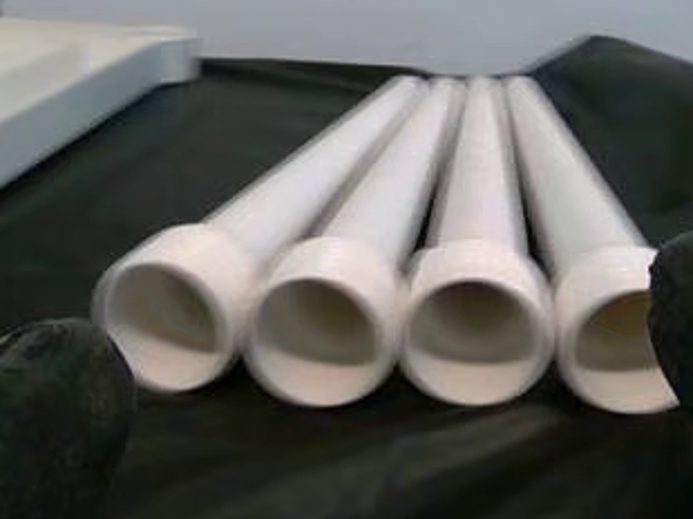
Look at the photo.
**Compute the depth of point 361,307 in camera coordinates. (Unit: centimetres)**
27.7 cm

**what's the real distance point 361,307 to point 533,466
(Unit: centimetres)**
6.7 cm

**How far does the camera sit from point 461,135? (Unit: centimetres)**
48.1 cm

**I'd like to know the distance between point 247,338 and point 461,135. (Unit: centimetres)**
24.2 cm

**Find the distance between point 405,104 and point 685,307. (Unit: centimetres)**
45.3 cm

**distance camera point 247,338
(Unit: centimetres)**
27.6 cm

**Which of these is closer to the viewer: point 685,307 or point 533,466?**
point 685,307

